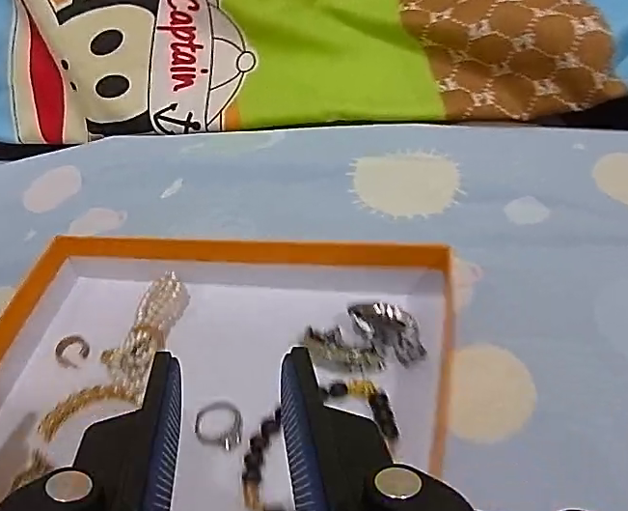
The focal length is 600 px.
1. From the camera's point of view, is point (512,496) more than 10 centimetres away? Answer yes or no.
yes
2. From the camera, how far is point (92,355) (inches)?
about 10.9 inches
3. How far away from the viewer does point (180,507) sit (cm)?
about 21.5 centimetres
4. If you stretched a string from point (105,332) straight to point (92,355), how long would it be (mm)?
about 15 millimetres
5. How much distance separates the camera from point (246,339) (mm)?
about 273 millimetres
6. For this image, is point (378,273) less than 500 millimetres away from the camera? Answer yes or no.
yes
